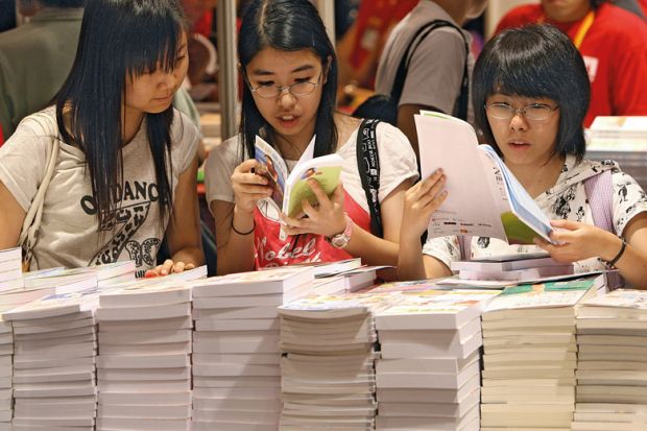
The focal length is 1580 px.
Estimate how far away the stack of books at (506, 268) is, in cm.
398.4
